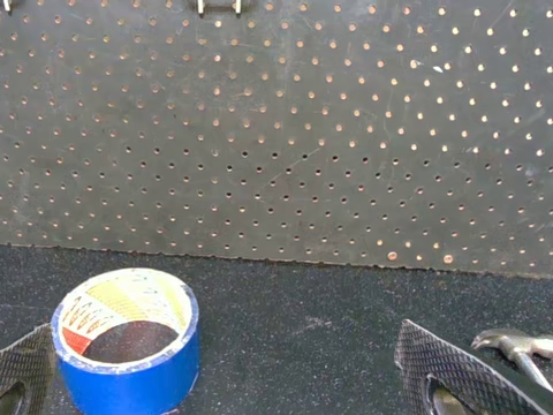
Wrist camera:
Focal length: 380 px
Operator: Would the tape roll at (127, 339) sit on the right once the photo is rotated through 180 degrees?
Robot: Yes
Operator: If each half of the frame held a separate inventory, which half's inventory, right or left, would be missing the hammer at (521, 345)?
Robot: Left
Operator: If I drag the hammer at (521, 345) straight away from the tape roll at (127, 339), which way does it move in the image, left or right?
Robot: Right
